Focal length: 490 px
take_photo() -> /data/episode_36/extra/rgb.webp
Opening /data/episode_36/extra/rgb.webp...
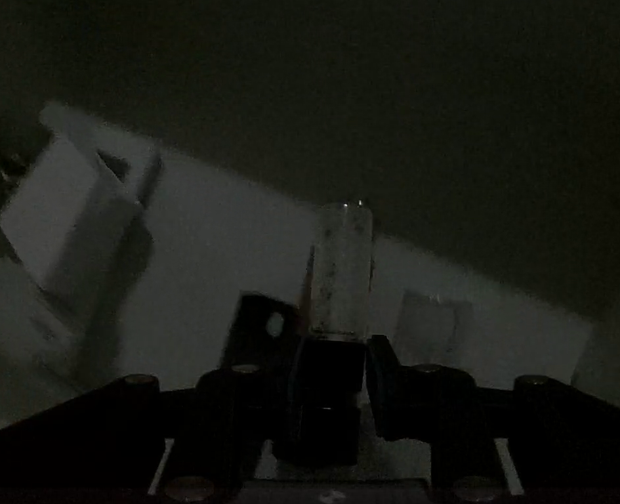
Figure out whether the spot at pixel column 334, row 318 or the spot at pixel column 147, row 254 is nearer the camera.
spot at pixel column 334, row 318
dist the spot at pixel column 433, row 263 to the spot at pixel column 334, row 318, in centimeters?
8.8
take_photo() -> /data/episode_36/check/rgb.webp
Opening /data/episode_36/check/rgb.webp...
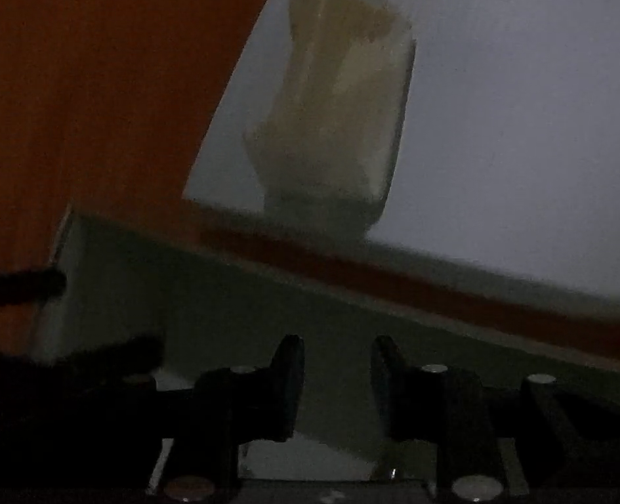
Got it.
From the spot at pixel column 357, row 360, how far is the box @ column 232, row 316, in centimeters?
9.7
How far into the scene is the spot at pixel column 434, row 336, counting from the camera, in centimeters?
30.9
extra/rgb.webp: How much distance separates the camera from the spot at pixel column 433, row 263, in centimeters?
20.8
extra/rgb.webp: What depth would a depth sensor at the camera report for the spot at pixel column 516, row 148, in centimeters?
20.4
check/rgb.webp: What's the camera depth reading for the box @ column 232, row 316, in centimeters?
35.1
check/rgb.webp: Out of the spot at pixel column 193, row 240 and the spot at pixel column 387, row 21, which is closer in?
spot at pixel column 387, row 21
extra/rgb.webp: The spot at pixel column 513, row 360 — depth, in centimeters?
19.7
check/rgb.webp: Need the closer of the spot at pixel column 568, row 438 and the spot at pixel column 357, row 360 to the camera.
spot at pixel column 568, row 438
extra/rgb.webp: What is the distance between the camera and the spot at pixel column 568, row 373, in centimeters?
19.1
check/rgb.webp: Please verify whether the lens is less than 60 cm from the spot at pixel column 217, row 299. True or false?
true
